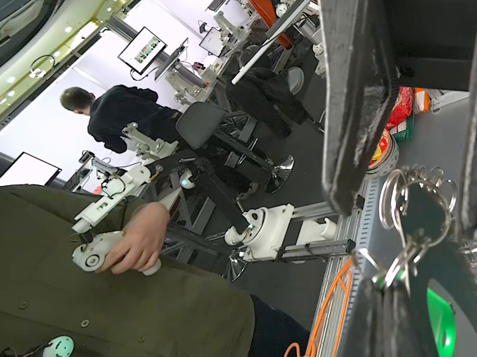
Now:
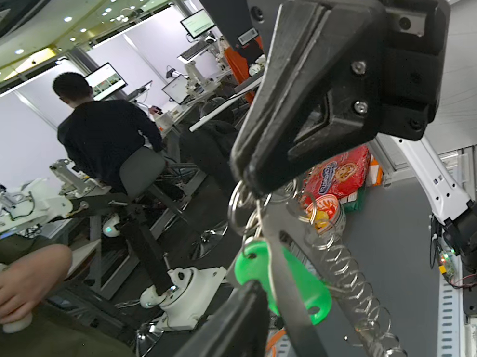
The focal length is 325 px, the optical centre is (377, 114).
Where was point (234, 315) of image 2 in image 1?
on the gripper
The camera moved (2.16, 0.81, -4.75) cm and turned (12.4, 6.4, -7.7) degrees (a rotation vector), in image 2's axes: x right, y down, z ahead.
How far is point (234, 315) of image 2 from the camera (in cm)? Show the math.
Match in image 1: it moves with the camera, so can't triangulate
Depth ~ 8.1 cm
